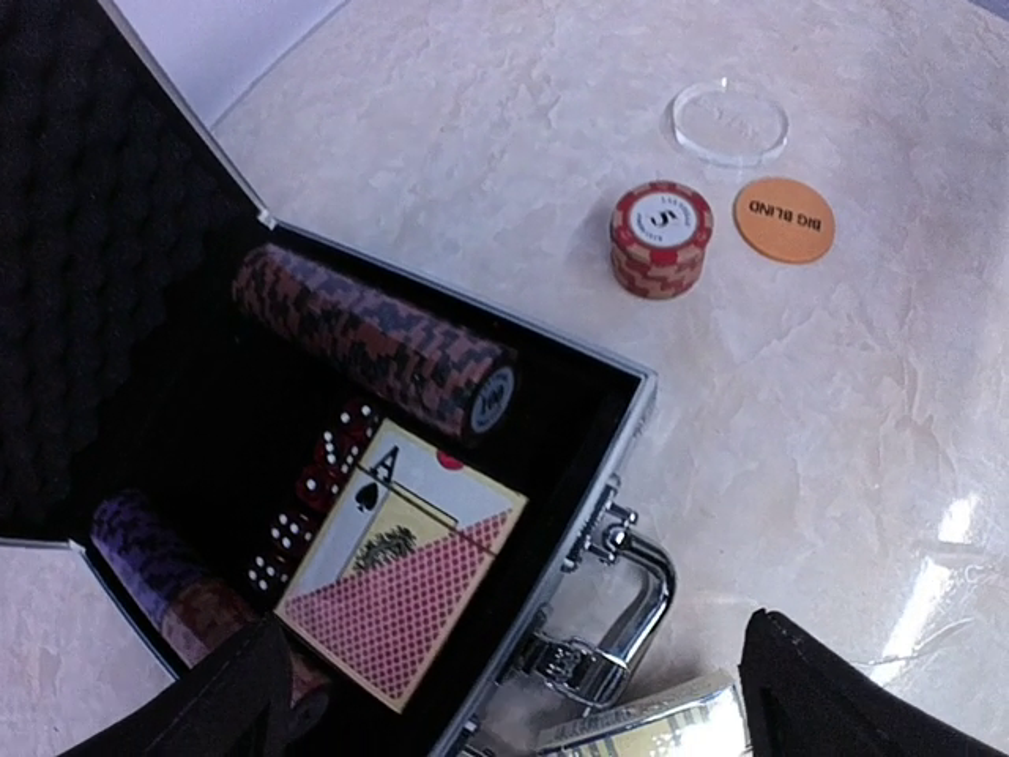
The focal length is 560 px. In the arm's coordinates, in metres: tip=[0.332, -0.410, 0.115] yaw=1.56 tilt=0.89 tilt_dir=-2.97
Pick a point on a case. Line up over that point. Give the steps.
Case: pixel (137, 382)
Spot straight below the gripper: (571, 634)
Error right in the image ≈ -0.198 m
Error up in the image ≈ 0.104 m
Image right, in the arm's axes = (cos(yaw), sin(yaw)) = (cos(1.56), sin(1.56)) = (0.011, 1.000)
Image up, in the arm's axes = (-sin(yaw), cos(yaw)) = (-1.000, 0.011)
Move = error right × image right + error up × image up = -0.198 × (0.011, 1.000) + 0.104 × (-1.000, 0.011) = (-0.106, -0.197) m
Target = tip + move = (0.332, -0.410) + (-0.106, -0.197) = (0.226, -0.607) m
Length of the move = √((-0.106)² + (-0.197)²) = 0.224 m
Lined up before the move (within 0.02 m)? 0.224 ≥ 0.02, so no
